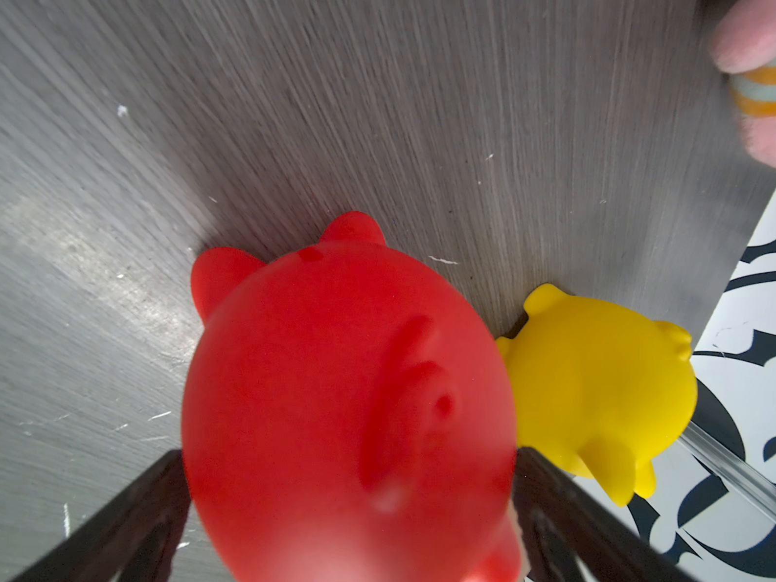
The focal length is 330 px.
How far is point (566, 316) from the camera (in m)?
0.217
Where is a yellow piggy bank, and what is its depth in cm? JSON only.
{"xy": [604, 384], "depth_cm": 18.9}
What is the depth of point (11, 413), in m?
0.138
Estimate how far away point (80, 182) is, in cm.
10.7
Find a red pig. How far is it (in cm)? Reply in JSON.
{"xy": [350, 406], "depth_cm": 7.1}
